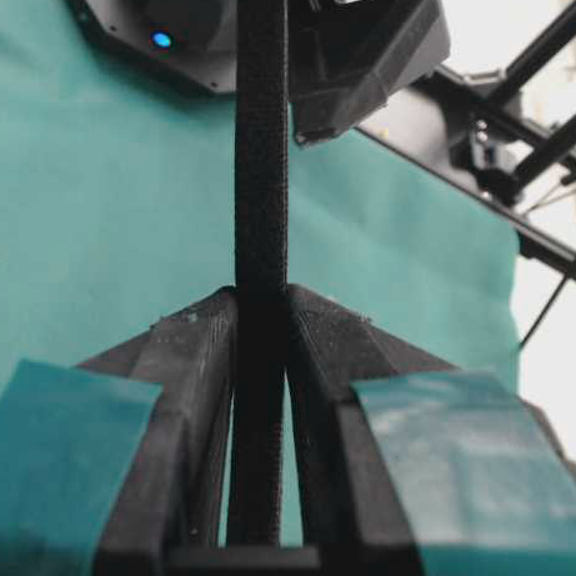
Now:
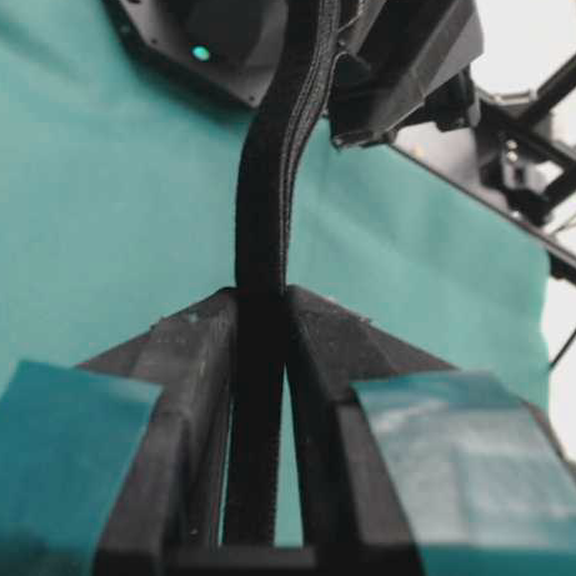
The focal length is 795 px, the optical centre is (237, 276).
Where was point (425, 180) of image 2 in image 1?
[393, 163]
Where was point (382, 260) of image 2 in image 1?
[351, 244]
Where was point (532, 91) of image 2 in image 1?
[501, 71]
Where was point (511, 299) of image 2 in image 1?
[481, 279]
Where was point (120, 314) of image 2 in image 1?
[82, 306]
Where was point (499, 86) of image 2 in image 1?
[468, 66]
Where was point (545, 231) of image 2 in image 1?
[516, 211]
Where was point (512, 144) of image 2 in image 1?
[482, 124]
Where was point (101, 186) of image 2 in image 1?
[62, 177]
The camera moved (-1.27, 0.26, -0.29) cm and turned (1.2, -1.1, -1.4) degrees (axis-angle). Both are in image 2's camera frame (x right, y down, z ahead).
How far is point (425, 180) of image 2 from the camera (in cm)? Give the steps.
In image 1: (393, 163)
Lens distortion: small
Corrected for the turn = (393, 163) rotated by (-1.2, 1.1, 1.4) degrees = (411, 184)
Shift in x = 411 − 425 = -14 px
Pixels from centre = 411 − 237 = 174 px
Depth = (focal length × move right − pixels from centre × move ahead) ÷ shift = (795 × (-1.27) − 174 × (-0.29)) ÷ (-14) = (-1009.65 − (-50.46)) ÷ (-14) = -959.19 ÷ (-14) = 68.5 cm
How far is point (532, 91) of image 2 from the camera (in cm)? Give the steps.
In image 1: (501, 71)
Lens distortion: small
Corrected for the turn = (501, 71) rotated by (-1.2, 1.1, 1.4) degrees = (521, 94)
Shift in x = 521 − 532 = -11 px
Pixels from centre = 521 − 237 = 284 px
Depth = (focal length × move right − pixels from centre × move ahead) ÷ shift = (795 × (-1.27) − 284 × (-0.29)) ÷ (-11) = (-1009.65 − (-82.36)) ÷ (-11) = -927.29 ÷ (-11) = 84.3 cm
